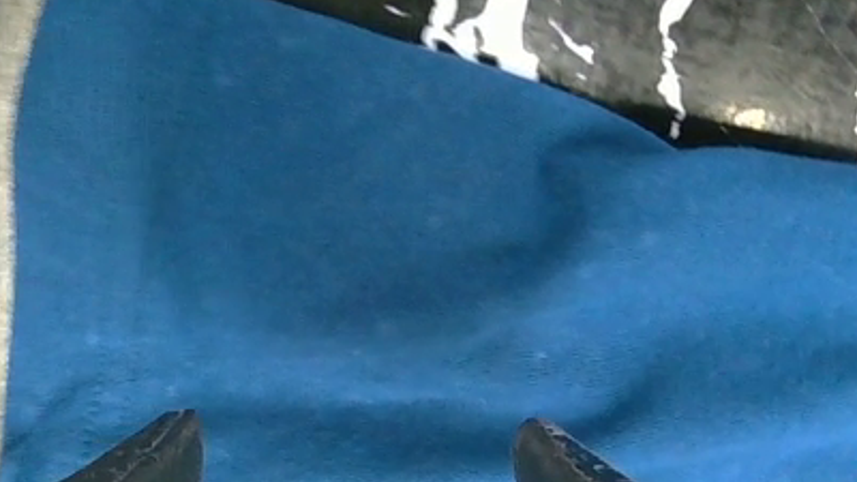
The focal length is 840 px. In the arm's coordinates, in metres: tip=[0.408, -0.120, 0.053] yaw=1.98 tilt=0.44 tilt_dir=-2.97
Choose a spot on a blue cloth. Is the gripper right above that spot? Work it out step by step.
Blue cloth: at (358, 247)
Where the gripper would land: (346, 368)
Gap right in the image: about 0.002 m
Gap up in the image: about 0.025 m
Image right, in the arm's axes = (cos(yaw), sin(yaw)) = (cos(1.98), sin(1.98)) = (-0.398, 0.917)
Image up, in the arm's axes = (-sin(yaw), cos(yaw)) = (-0.917, -0.398)
Move = gap right * image right + gap up * image up = 0.002 * (-0.398, 0.917) + 0.025 * (-0.917, -0.398) = (-0.024, -0.008) m
New position = tip + move = (0.408, -0.120) + (-0.024, -0.008) = (0.384, -0.128) m
Length of the move = sqrt((-0.024)^2 + (-0.008)^2) = 0.025 m
Lined up (within 0.02 m)? 0.025 >= 0.02, so no
